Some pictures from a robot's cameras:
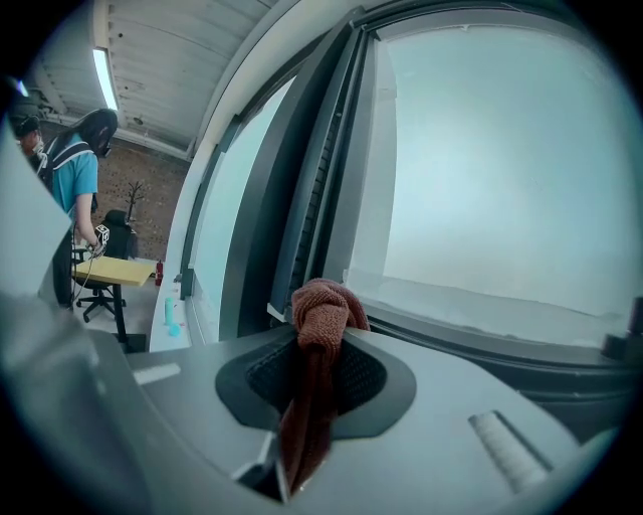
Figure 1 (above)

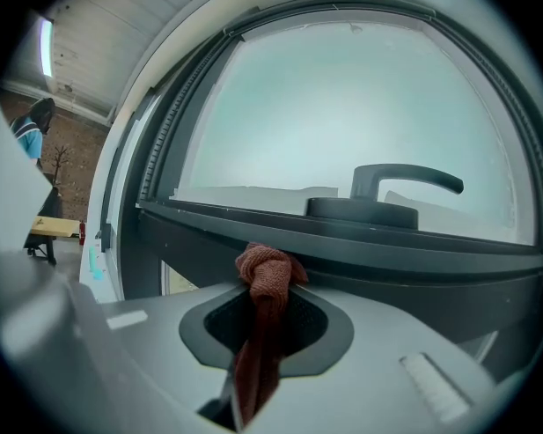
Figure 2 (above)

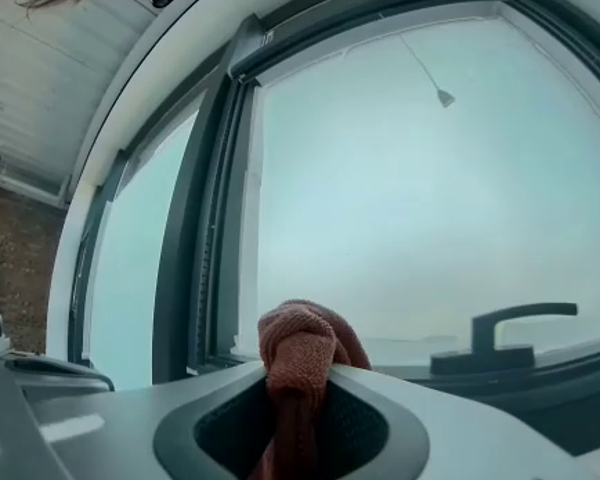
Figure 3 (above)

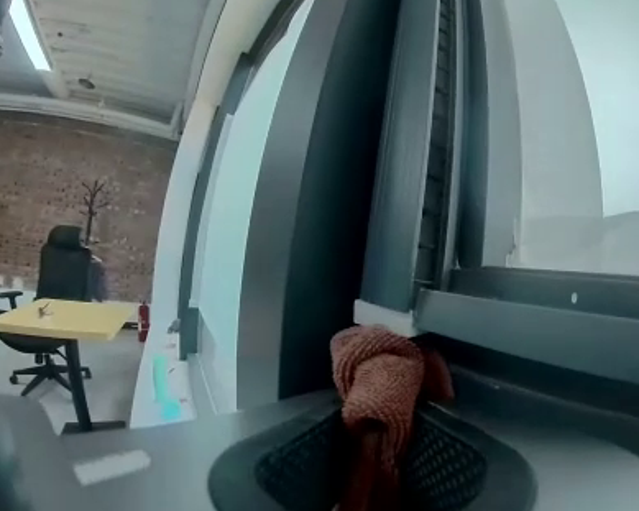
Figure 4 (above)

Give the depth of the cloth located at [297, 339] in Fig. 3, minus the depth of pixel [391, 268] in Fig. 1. -82 mm
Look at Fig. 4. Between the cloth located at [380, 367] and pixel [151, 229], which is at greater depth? pixel [151, 229]
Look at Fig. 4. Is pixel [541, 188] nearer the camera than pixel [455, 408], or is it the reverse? pixel [455, 408]
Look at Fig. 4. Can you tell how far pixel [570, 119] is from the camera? 91 mm
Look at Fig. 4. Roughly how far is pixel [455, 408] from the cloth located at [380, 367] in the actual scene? 34 mm
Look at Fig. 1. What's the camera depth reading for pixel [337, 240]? 176 mm
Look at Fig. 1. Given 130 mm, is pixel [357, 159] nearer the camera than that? nope
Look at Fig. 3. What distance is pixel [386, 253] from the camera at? 283 mm
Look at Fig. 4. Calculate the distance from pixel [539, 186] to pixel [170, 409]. 1387 mm
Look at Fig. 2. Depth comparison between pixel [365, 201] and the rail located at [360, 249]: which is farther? pixel [365, 201]
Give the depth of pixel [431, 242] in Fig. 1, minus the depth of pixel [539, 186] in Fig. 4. 36 mm
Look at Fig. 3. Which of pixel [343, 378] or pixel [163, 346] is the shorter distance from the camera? pixel [343, 378]
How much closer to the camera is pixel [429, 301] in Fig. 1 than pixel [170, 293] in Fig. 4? 2158 mm
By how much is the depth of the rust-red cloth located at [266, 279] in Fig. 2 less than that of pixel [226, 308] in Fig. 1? 93 mm
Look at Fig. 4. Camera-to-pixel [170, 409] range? 966 mm
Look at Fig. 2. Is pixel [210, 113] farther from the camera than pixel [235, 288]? yep
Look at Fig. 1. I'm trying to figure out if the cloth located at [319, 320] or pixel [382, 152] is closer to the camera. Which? the cloth located at [319, 320]
